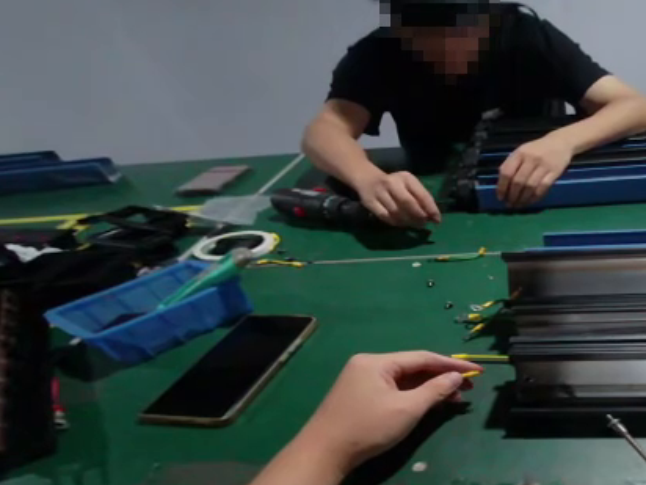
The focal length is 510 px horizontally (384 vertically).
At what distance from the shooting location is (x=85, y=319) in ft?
1.96

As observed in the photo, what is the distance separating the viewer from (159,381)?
52.0 cm

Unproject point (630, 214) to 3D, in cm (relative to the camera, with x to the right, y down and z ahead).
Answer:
(38.6, -6.9, 62.0)

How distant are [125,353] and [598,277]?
439 millimetres

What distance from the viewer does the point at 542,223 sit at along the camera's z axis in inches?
25.87

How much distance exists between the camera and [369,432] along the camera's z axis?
29.7 cm

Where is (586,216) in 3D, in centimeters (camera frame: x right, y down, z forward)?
(33.3, -6.4, 64.7)

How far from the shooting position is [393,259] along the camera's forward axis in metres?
0.65

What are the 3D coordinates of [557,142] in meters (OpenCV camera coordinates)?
(0.306, -0.190, 0.701)

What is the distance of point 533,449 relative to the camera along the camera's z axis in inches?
11.53

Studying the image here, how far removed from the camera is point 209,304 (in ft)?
1.86

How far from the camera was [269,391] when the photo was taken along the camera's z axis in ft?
1.49

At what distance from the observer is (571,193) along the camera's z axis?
0.68m
